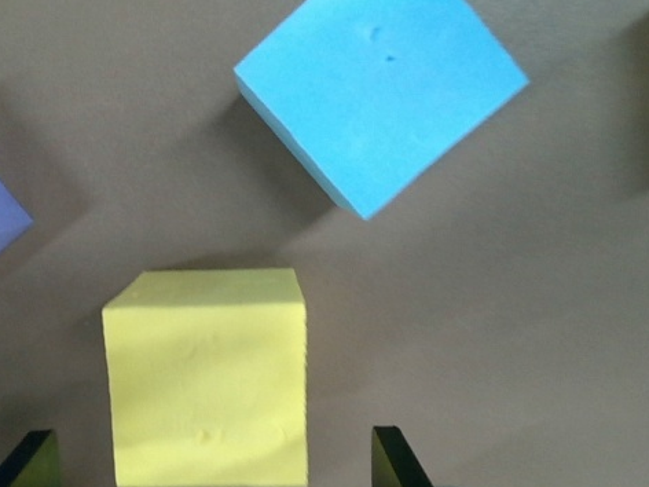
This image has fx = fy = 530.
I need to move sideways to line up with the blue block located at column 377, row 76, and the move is 5 centimetres to the right.
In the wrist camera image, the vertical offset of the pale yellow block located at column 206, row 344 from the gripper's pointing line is 3 centimetres up.
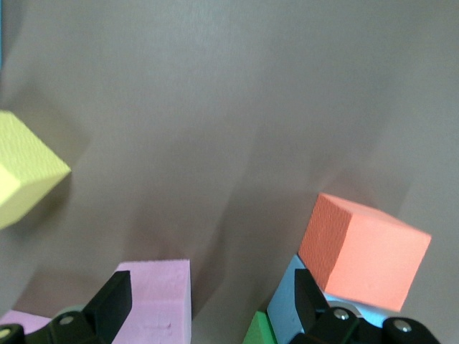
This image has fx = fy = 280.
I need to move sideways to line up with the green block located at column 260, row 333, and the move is 4 centimetres to the right.
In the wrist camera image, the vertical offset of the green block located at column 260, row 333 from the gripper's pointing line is 8 centimetres down.
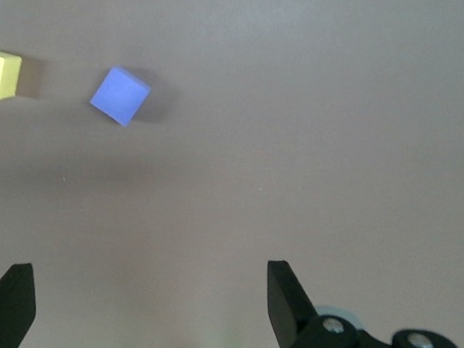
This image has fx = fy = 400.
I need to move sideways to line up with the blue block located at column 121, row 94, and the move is 6 centimetres to the left.
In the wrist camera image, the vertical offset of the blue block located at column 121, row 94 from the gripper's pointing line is 6 centimetres up.
